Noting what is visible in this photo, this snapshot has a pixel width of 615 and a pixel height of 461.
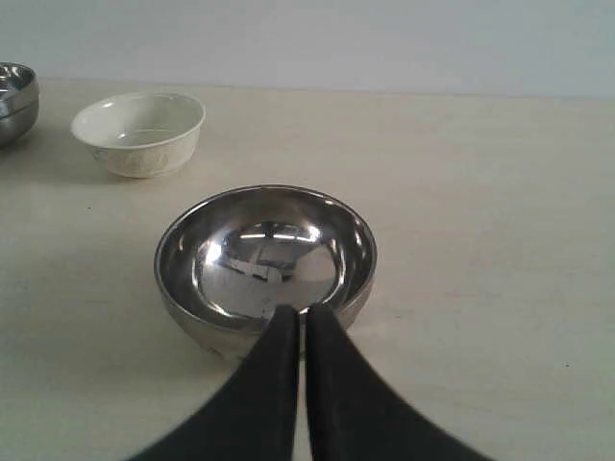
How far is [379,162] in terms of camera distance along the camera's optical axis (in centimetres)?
51.1

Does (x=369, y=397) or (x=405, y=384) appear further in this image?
(x=405, y=384)

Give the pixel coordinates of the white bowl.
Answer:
[139,131]

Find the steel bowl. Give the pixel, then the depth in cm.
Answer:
(266,262), 34.9 cm

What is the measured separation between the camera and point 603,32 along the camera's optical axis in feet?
1.865

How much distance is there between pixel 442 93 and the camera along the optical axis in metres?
0.645

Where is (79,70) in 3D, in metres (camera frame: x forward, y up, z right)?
(0.679, 0.199, -0.322)

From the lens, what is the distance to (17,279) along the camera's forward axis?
36.2 centimetres

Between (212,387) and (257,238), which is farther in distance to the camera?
(257,238)

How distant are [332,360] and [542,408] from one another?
0.256 m

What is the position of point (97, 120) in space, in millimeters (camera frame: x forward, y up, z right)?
(489, 92, -214)

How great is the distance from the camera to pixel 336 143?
543mm

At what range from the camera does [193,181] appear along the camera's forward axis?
18.71 inches

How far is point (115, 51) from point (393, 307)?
53.4 cm

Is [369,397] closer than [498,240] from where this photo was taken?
Yes

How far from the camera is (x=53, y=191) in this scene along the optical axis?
17.97 inches

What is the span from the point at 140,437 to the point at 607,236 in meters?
0.396

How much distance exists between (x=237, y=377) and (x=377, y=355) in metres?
0.247

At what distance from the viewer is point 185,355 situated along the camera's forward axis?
31.0 cm
